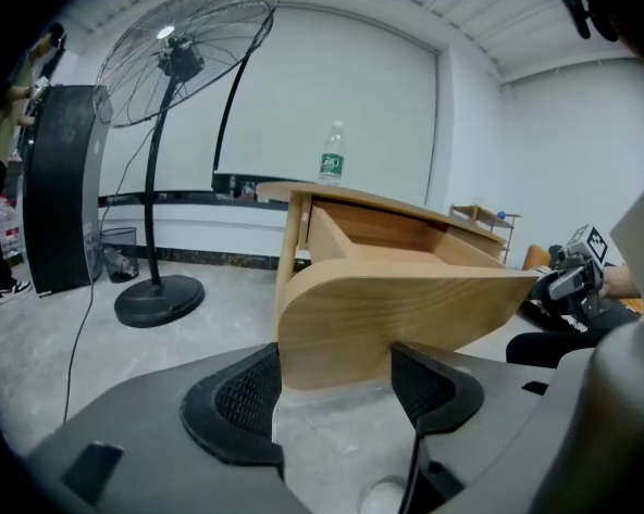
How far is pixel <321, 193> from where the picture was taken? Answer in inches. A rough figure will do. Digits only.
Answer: 12
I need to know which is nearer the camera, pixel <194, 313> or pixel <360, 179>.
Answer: pixel <194, 313>
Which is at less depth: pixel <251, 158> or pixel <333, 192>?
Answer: pixel <333, 192>
